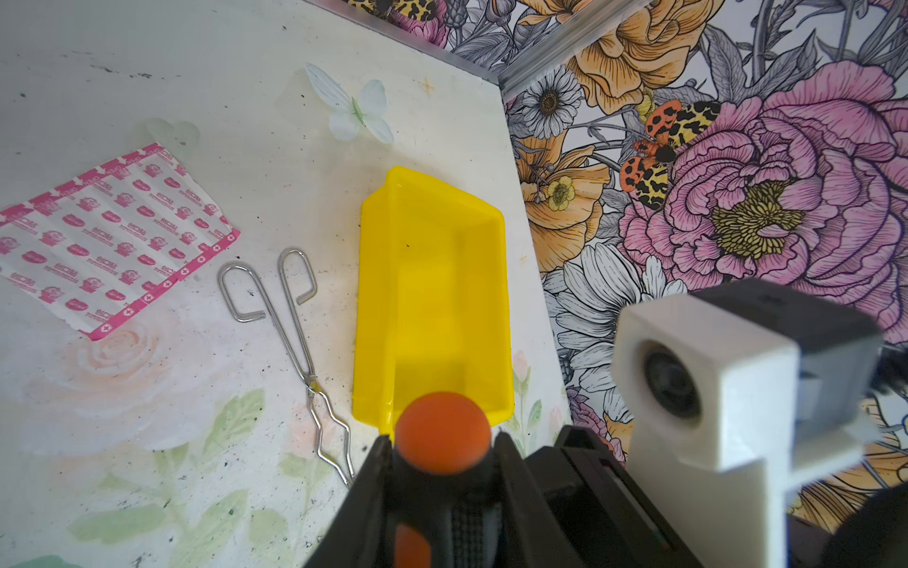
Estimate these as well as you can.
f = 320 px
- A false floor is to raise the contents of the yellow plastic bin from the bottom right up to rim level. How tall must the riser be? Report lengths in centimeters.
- 7.1 centimetres
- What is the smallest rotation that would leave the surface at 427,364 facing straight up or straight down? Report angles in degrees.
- 0 deg
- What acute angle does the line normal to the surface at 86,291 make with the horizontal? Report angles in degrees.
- 88 deg
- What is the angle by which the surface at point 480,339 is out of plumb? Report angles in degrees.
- 1 deg
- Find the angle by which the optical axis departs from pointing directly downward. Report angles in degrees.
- 45 deg
